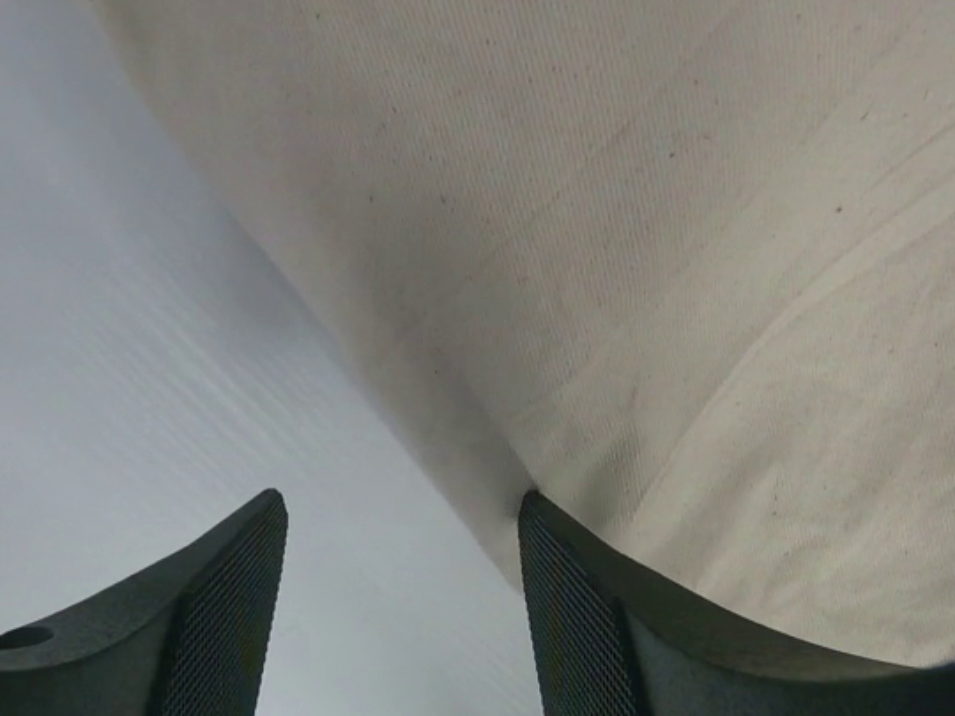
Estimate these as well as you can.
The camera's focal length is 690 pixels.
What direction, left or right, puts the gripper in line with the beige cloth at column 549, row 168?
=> right
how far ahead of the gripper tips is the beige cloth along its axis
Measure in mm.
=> about 57 mm
